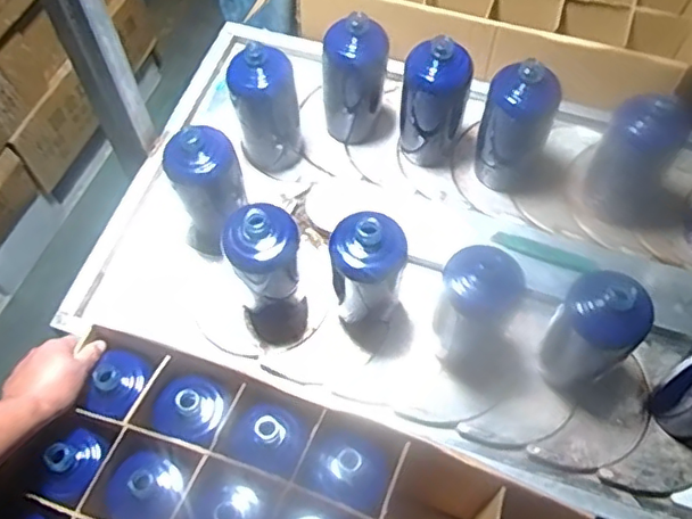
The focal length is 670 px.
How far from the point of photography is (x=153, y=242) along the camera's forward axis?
36.50 inches

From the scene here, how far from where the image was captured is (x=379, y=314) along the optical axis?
31.25 inches

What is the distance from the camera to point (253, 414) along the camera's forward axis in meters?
0.670

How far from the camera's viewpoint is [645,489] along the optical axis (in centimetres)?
70.2

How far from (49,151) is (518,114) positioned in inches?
43.53

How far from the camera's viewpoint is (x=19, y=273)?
1.580 metres

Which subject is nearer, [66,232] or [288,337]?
[288,337]

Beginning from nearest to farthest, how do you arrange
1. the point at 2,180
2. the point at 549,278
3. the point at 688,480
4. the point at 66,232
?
the point at 688,480, the point at 549,278, the point at 2,180, the point at 66,232

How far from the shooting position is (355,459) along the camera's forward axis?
0.641 m

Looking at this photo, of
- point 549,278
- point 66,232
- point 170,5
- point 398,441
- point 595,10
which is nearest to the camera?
point 398,441

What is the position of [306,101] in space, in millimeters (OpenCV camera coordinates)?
(-57, -229, 976)

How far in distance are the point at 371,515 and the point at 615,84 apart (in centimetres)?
62.8

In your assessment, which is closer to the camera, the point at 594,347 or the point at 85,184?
the point at 594,347

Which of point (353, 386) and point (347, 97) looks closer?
point (353, 386)

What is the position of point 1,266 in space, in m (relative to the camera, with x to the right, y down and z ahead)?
(-0.802, 0.017, 1.536)

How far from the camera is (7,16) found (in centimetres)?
123.4

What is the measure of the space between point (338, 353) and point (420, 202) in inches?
9.16

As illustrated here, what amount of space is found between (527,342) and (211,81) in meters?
0.584

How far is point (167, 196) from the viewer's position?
0.949m

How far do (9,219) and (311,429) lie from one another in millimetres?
1071

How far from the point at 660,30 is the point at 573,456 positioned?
578 millimetres

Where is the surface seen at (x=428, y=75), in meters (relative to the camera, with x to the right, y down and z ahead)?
(0.098, -0.219, 0.805)

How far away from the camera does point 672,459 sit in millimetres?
729
